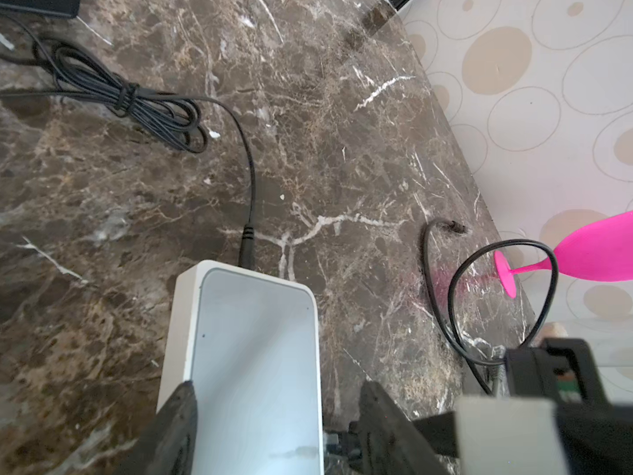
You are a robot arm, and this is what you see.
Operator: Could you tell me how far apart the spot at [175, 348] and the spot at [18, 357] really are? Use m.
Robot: It comes to 0.05 m.
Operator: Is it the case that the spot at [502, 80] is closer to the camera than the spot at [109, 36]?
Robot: No.
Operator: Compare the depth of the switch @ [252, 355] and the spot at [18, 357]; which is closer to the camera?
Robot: Closer: the spot at [18, 357]
